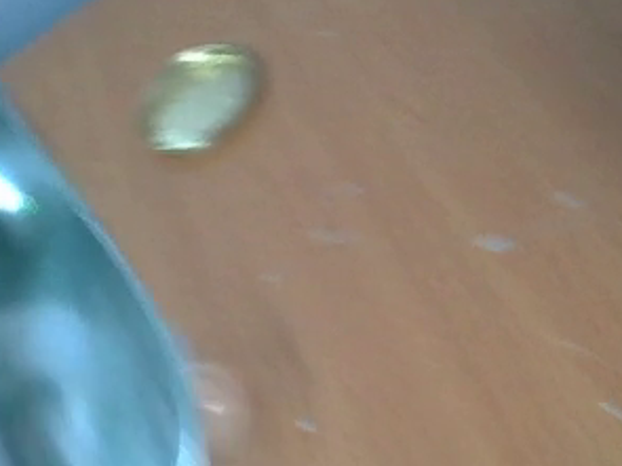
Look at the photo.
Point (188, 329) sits 450 mm from the camera.
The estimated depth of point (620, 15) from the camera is 433 mm.
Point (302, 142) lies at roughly 490 mm from the camera.
